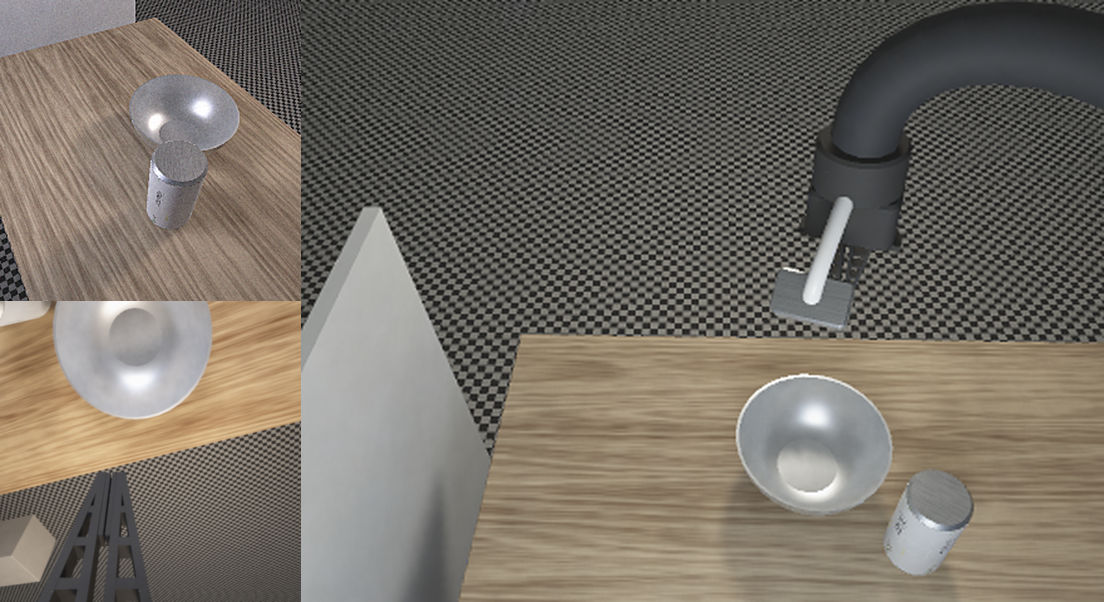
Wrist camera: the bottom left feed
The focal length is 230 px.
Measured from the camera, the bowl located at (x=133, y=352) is 32.2cm away.
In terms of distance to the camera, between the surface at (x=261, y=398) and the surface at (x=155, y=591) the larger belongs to the surface at (x=155, y=591).
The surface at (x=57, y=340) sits 25.9cm from the camera.
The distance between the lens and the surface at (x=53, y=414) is 38.0cm.
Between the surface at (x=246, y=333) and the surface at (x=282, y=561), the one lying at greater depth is the surface at (x=282, y=561).
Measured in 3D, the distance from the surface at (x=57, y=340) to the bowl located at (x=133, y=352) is 10.4cm.
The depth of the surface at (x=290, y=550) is 175.1cm.
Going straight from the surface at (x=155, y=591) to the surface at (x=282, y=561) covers 111.2cm.
